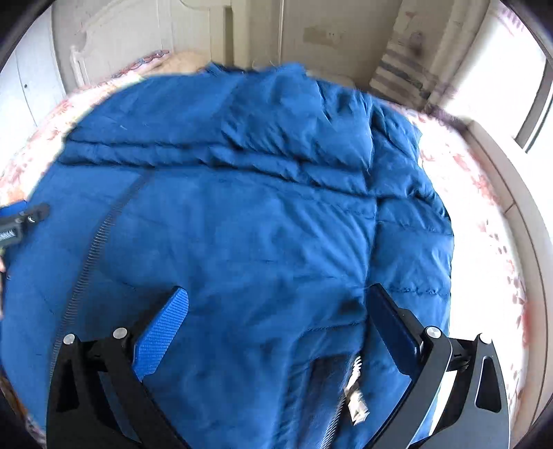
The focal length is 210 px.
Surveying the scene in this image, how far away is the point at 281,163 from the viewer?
0.488ft

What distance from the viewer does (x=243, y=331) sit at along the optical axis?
9.7 centimetres

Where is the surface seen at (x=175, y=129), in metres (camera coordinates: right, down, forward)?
(-0.090, -0.087, 0.158)

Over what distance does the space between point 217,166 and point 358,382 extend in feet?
0.575

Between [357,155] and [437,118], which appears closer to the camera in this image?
[357,155]

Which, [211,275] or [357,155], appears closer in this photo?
[211,275]

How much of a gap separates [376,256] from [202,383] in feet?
0.402

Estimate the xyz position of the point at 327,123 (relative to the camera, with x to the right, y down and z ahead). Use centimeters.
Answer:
(3.7, -7.9, 14.4)

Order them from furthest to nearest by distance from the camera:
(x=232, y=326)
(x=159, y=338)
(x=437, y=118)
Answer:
(x=437, y=118) → (x=232, y=326) → (x=159, y=338)

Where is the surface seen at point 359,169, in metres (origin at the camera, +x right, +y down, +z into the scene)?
(0.059, -0.043, 0.142)

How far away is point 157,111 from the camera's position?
17.7 cm

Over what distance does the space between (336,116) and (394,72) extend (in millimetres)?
691

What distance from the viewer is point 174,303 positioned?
0.089m

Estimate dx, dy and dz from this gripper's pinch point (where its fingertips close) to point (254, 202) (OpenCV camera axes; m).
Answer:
(-0.016, -0.054, 0.009)

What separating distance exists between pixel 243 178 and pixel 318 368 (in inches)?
5.24

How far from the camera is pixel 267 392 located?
3.23 inches

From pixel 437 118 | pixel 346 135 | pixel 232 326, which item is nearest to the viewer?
pixel 232 326

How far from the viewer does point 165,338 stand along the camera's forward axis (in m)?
0.075

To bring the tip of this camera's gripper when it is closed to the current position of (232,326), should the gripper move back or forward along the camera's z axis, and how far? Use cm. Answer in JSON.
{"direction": "back", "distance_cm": 3.1}

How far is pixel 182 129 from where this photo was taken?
0.158 metres

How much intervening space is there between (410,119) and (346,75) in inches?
29.85

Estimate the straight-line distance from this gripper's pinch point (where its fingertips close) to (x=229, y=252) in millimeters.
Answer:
38

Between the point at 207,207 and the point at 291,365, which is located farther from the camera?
the point at 207,207

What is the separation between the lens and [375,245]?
0.417 ft

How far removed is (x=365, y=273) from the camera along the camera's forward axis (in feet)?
0.383

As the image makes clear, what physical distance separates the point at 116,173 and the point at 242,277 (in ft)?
0.559

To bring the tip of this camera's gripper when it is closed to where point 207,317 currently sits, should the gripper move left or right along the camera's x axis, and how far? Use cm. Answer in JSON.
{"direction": "left", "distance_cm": 3.8}
